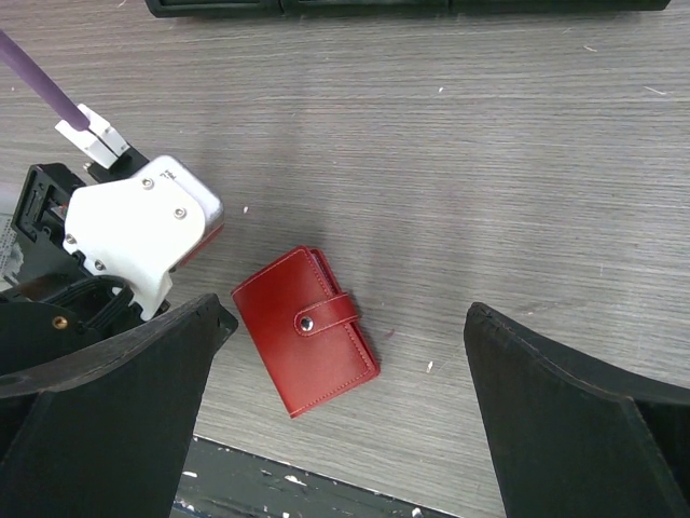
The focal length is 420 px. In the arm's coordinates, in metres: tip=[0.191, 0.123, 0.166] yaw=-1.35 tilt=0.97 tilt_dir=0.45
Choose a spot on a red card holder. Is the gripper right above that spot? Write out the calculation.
Red card holder: pixel (295, 310)
Where the gripper would land: (414, 297)
Offset right in the picture ≈ -0.081 m
Offset up in the picture ≈ -0.009 m
Picture right, in the arm's axes = (cos(yaw), sin(yaw)) = (cos(-1.35), sin(-1.35)) = (0.219, -0.976)
Picture up, in the arm's axes = (-sin(yaw), cos(yaw)) = (0.976, 0.219)
Move = offset right × picture right + offset up × picture up = -0.081 × (0.219, -0.976) + (-0.009) × (0.976, 0.219) = (-0.027, 0.077) m
Goal = tip + move = (0.191, 0.123) + (-0.027, 0.077) = (0.164, 0.200) m
Length of the move = √((-0.027)² + 0.077²) = 0.082 m
Lined up (within 0.02 m)? 0.082 ≥ 0.02, so no
